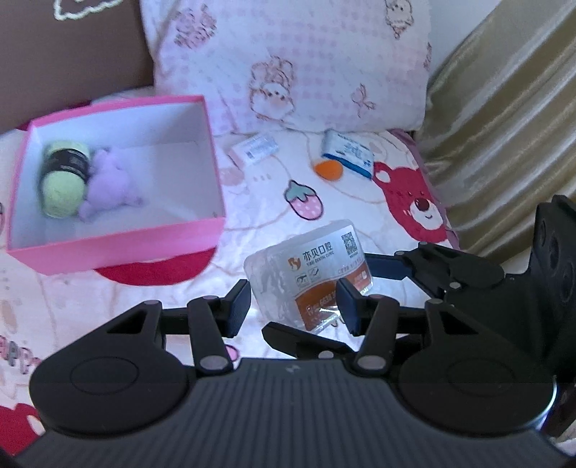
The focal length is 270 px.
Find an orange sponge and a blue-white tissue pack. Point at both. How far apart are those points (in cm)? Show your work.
Orange sponge: pixel (328, 169), depth ~ 50.4 cm
Blue-white tissue pack: pixel (347, 153), depth ~ 53.7 cm
Offset in the image plane ~ 6.3 cm
Depth offset = 53.7 - 50.4 = 3.3 cm
Total distance = sqrt(offset in the image plane**2 + depth offset**2) = sqrt(6.3**2 + 3.3**2) = 7.1 cm
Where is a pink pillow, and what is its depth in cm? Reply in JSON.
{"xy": [288, 58], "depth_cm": 42.7}
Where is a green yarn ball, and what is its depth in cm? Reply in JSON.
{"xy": [63, 176], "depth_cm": 26.4}
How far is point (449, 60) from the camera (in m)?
0.725
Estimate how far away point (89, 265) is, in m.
0.282
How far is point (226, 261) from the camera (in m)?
0.382
